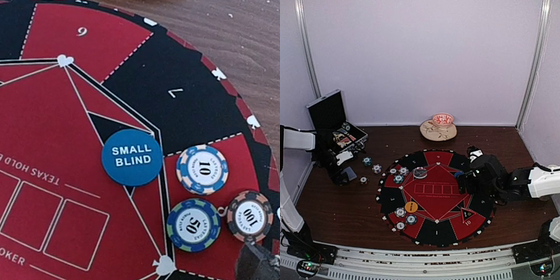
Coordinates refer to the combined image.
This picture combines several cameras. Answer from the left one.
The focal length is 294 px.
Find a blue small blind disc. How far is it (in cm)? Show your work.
Pixel: (132, 157)
Opposite edges: (102, 158), (162, 158)
Span in pixels = 162 - 102 = 60 px
True span ≈ 4.8 cm
Depth = focal length × true span / span in pixels = 294 × 4.8 / 60 = 23.5 cm
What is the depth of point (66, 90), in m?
0.264
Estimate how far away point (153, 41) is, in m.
0.298
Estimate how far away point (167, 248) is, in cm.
19.6
